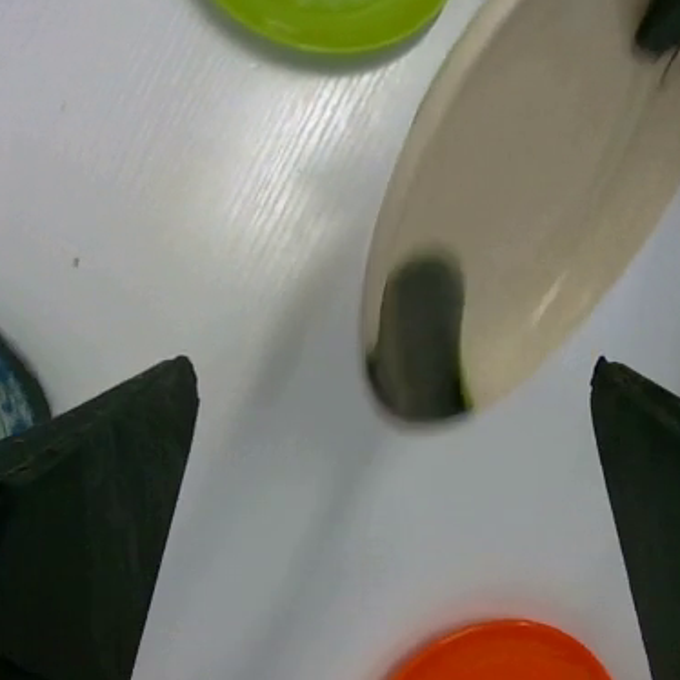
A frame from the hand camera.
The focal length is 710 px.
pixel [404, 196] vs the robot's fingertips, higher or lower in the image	higher
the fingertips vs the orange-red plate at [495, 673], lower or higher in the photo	higher
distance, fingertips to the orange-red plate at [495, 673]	29.4 centimeters
